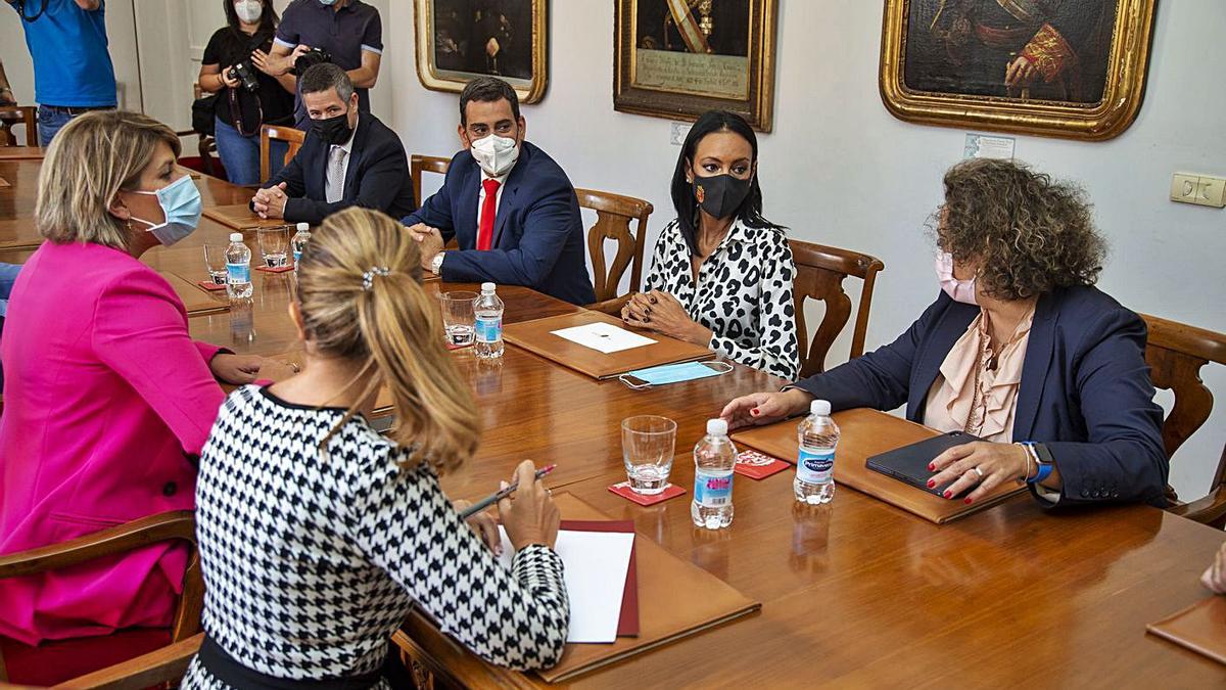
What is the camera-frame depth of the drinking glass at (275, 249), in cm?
329.5
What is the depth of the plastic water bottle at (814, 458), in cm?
173.2
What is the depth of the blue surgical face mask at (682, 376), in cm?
237.9
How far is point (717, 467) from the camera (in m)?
1.642
